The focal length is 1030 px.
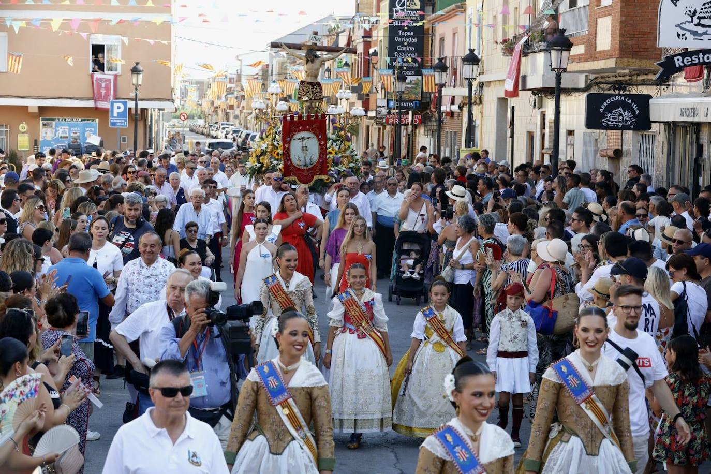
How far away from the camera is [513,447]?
189 inches

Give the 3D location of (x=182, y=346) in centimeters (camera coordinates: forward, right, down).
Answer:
(647, -108, 69)

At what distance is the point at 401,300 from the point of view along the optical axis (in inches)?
621

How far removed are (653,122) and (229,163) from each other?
35.4 feet

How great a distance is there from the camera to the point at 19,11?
40938mm

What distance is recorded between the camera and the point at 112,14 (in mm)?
42031

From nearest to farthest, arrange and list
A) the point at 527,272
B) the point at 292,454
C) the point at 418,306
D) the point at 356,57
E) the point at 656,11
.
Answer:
the point at 292,454
the point at 527,272
the point at 418,306
the point at 656,11
the point at 356,57

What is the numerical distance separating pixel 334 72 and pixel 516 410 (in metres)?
53.8

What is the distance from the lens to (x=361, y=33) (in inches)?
2562

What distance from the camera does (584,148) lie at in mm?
24109

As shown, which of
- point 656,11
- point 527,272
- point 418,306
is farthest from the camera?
point 656,11

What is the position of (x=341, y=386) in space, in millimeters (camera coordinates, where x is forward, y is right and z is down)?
(8414, -116, 1217)

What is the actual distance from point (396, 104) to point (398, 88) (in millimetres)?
6039

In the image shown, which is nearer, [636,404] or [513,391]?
[636,404]

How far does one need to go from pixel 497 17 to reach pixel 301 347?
96.2 ft

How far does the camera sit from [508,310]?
866 centimetres

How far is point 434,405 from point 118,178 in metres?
8.78

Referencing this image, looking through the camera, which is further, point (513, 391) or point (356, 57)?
point (356, 57)

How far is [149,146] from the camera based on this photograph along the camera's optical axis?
4725cm

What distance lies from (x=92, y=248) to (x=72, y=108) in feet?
116

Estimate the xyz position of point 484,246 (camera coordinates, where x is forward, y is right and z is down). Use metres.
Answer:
(12.07, 1.50, 0.11)

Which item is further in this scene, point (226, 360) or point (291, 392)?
point (226, 360)

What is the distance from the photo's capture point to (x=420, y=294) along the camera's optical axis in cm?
1524
